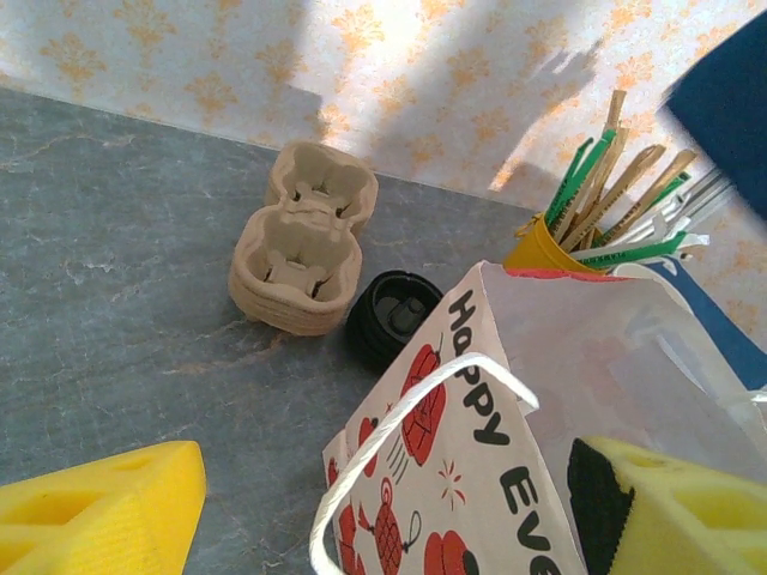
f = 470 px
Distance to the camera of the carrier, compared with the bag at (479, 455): farther.
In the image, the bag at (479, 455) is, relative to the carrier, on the right.
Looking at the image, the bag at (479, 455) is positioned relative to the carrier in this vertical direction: down.
